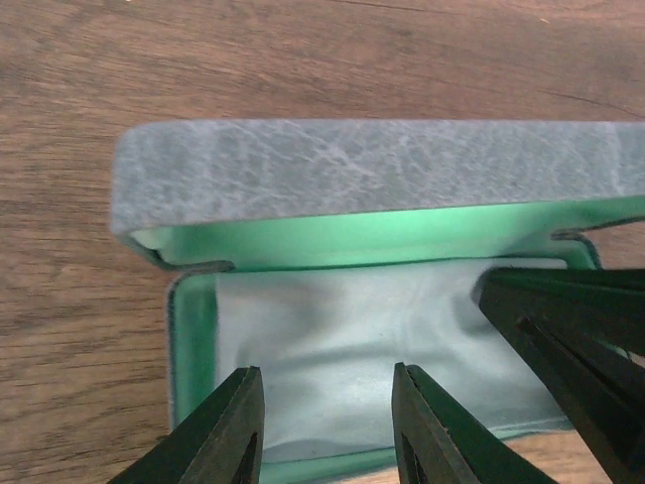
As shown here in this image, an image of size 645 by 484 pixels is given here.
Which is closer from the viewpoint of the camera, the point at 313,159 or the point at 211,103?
the point at 313,159

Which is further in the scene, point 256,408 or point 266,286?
point 266,286

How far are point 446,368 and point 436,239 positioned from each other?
0.048 m

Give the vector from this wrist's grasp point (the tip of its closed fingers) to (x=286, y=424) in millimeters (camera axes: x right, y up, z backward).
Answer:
(-13, -22, -29)

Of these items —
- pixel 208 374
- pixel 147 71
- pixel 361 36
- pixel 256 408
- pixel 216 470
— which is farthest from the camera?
pixel 361 36

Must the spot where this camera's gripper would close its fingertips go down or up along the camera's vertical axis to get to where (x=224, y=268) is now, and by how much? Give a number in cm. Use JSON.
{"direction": "up", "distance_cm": 2.8}

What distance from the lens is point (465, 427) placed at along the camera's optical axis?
6.2 cm

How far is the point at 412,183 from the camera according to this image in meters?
0.065

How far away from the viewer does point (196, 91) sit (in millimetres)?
152

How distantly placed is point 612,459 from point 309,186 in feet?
0.381

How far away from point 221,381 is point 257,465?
3.8 cm

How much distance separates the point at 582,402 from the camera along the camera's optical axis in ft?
0.378

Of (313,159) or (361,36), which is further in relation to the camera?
(361,36)

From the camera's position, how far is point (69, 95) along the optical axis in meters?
0.140

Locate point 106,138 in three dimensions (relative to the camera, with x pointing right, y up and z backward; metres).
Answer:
(-0.079, 0.038, -0.140)

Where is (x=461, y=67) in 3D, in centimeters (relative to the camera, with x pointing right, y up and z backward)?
(6.4, 8.4, -18.6)

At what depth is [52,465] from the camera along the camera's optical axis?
0.113m

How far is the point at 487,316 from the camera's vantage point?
142 mm

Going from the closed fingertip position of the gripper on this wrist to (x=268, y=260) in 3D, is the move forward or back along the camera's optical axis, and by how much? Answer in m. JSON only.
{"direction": "forward", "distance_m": 0.022}

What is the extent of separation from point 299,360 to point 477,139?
0.088 m

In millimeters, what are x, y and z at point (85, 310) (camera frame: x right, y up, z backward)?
(-77, -21, -125)

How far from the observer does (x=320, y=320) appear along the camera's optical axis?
130 mm

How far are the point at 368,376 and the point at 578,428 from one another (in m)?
0.064

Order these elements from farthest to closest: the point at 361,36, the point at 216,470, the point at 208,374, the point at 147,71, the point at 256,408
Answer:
the point at 361,36, the point at 147,71, the point at 208,374, the point at 256,408, the point at 216,470

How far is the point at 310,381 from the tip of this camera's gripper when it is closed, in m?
0.035

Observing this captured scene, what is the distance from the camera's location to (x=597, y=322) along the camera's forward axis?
0.103m
